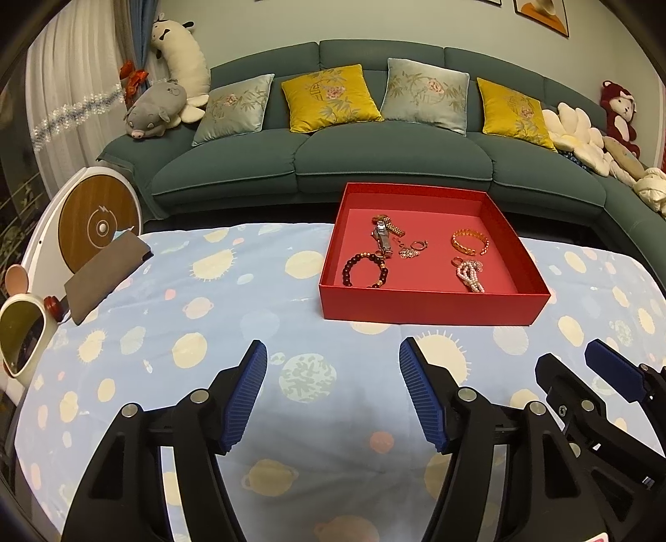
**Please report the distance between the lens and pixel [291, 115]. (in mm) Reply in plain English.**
The estimated depth of pixel [291, 115] from the camera is 1009 mm.

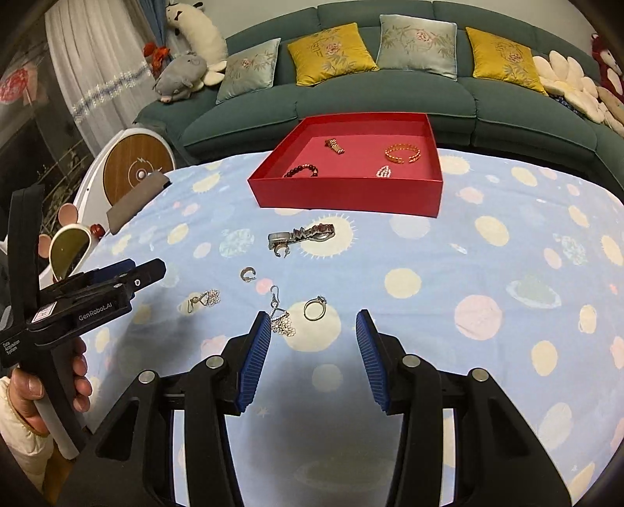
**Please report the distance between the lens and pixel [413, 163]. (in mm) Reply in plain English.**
The estimated depth of pixel [413, 163] from the camera is 327 mm.

